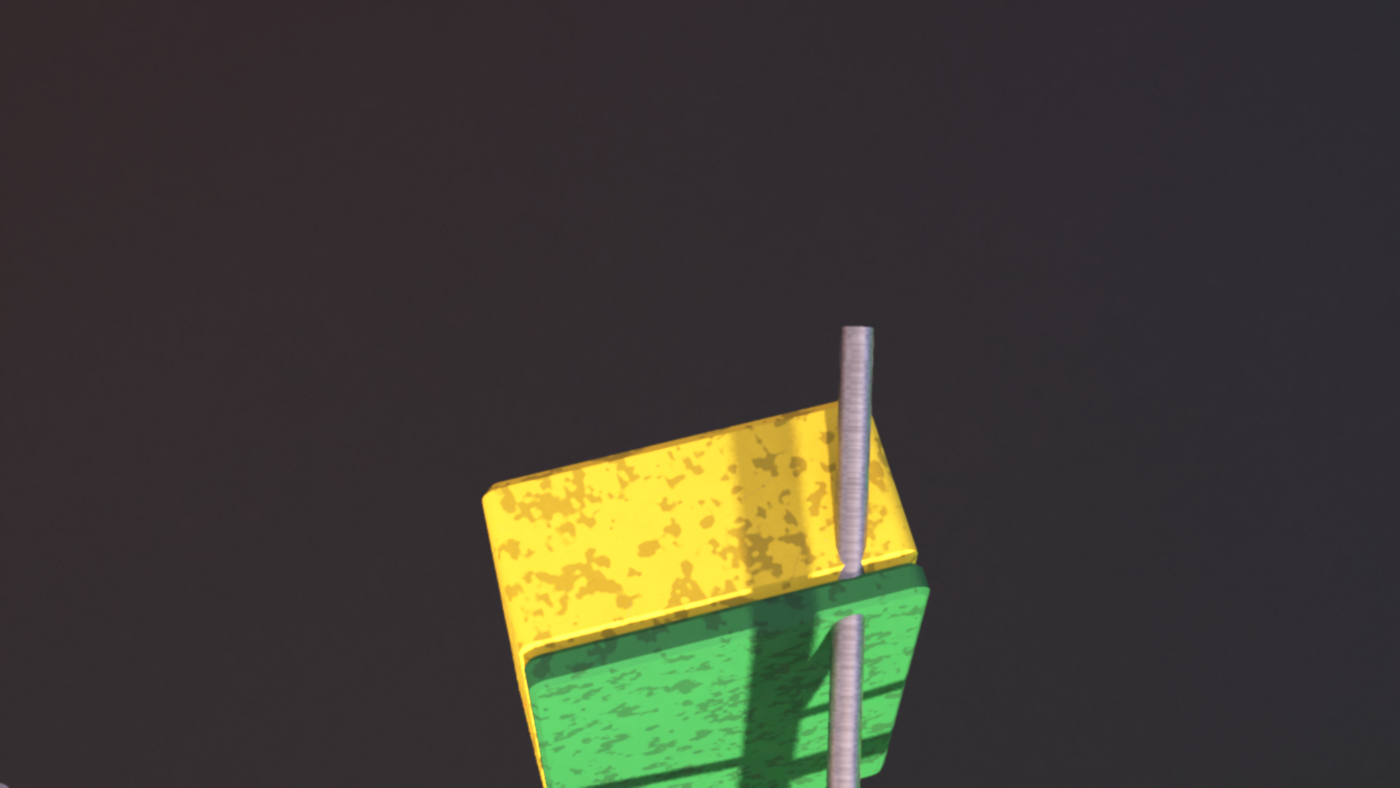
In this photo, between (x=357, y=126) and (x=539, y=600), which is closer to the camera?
(x=539, y=600)

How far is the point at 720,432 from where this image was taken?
15.95 inches

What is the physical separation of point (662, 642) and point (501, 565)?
0.103 feet

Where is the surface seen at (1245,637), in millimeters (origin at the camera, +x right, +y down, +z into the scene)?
(382, 170, 1607)

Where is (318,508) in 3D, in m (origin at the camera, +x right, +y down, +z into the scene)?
(-0.273, 0.082, 1.641)

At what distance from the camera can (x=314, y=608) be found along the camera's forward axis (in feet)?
5.274

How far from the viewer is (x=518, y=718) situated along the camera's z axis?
1.574 meters

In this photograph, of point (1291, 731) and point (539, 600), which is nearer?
point (539, 600)

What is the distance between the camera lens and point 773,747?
1.477 feet

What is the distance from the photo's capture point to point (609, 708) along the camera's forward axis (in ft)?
1.321

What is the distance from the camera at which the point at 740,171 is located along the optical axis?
1.770 m

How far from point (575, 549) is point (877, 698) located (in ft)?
0.257

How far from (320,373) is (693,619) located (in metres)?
1.330

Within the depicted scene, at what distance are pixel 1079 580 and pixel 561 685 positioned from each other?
1.276 metres

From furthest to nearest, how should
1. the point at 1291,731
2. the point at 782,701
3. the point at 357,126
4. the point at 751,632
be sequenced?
the point at 357,126 > the point at 1291,731 > the point at 782,701 > the point at 751,632

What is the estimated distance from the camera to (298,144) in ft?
5.823

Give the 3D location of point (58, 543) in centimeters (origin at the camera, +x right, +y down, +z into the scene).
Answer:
(-45.4, 10.6, 162.6)

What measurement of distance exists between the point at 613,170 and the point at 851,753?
140.0cm

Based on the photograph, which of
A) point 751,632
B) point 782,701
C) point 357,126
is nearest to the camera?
point 751,632

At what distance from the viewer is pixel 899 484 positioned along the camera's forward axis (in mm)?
1655

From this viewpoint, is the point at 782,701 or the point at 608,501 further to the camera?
the point at 782,701

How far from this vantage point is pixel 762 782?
47.0 centimetres

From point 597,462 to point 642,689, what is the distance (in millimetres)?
40
